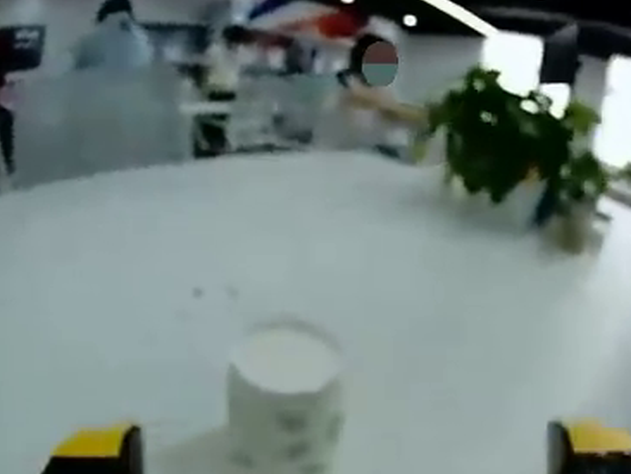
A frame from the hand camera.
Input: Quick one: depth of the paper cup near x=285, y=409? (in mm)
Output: 143 mm
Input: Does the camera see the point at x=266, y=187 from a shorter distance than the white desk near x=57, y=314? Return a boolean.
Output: false
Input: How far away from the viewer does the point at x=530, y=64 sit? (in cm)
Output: 417.9 cm
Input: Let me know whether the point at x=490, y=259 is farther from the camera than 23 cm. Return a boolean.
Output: true
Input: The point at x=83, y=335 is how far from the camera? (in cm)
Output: 26.3 cm
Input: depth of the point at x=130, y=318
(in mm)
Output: 296 mm
